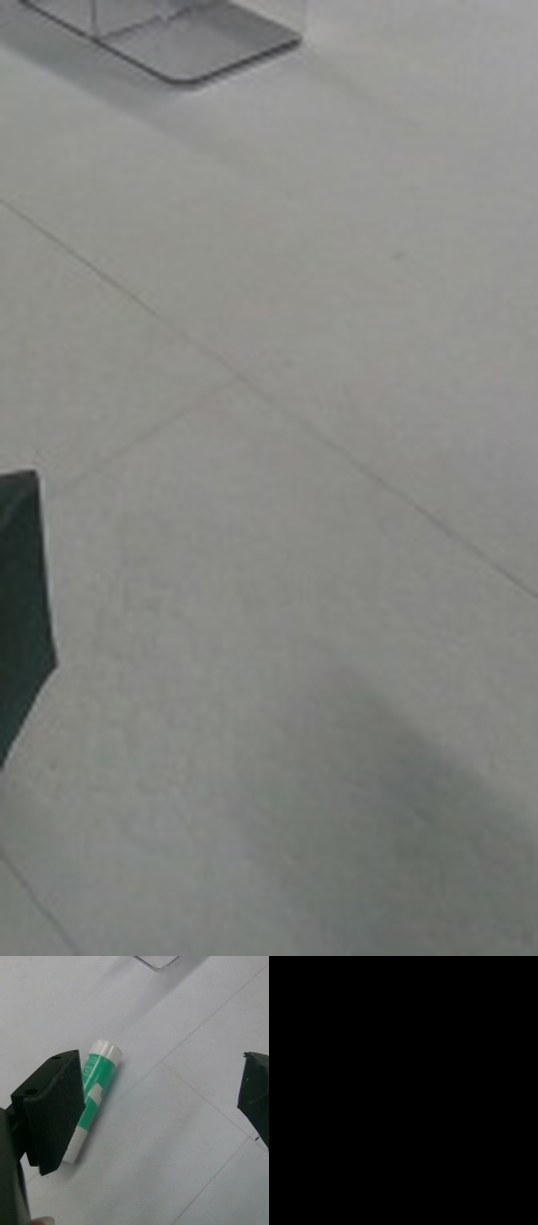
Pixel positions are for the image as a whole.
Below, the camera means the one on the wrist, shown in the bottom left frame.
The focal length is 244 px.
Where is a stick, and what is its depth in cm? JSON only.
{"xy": [96, 1082], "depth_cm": 18.4}
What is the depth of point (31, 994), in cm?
25.2
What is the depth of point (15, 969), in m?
0.269
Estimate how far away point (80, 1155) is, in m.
0.183
